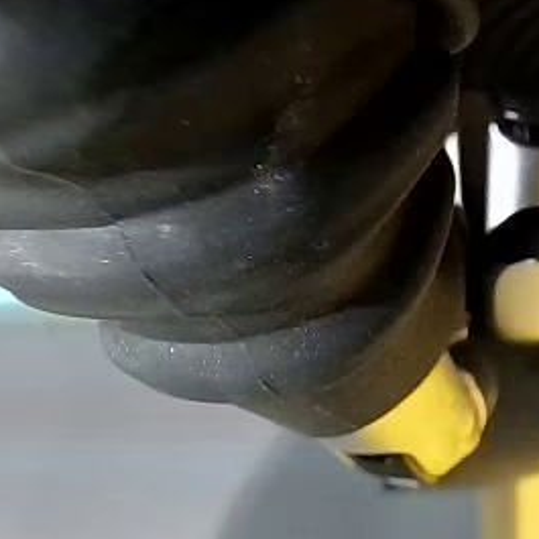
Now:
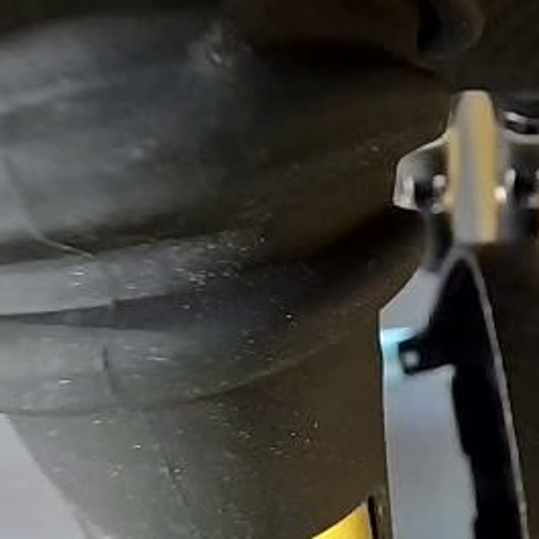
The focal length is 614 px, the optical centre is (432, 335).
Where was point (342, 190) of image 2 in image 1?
on the gripper
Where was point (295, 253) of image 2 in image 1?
on the gripper
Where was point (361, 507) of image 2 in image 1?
on the gripper
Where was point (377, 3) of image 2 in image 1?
on the gripper
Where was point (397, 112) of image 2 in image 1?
on the gripper
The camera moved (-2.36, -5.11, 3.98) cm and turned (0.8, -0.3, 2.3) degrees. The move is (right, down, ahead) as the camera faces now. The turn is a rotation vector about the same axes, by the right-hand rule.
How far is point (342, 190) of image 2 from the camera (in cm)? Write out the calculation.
Same point in image 1: it moves with the camera, so can't triangulate
Estimated depth ≈ 6.2 cm
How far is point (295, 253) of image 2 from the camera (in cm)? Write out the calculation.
Same point in image 1: it moves with the camera, so can't triangulate
Estimated depth ≈ 6.3 cm
